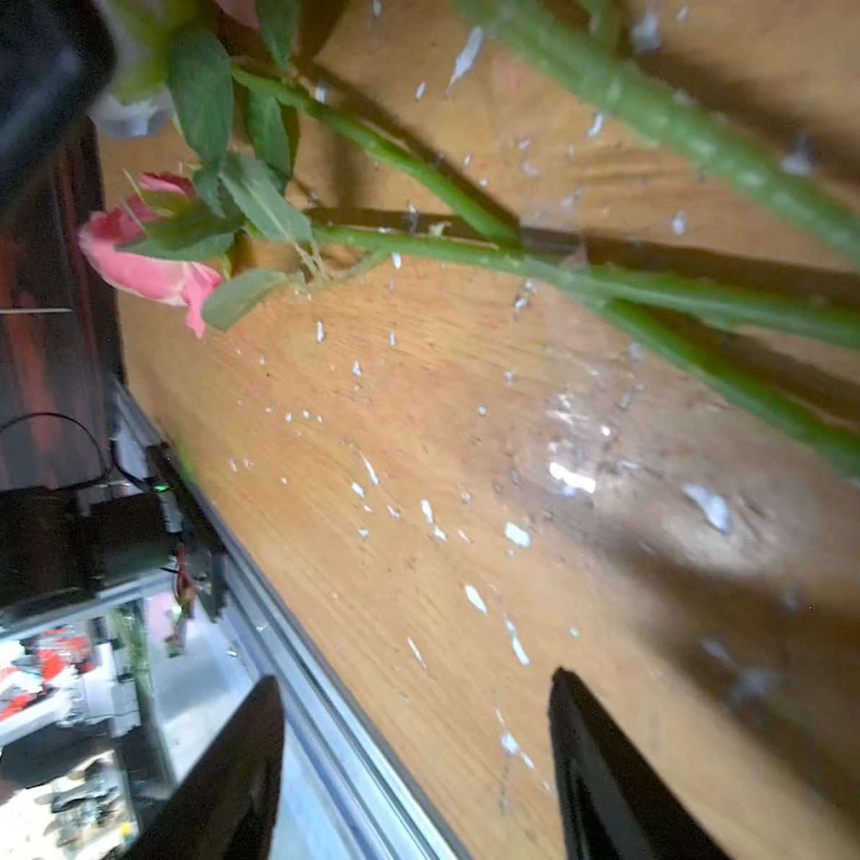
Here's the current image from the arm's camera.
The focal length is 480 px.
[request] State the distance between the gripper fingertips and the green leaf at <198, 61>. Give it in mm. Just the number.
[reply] 223
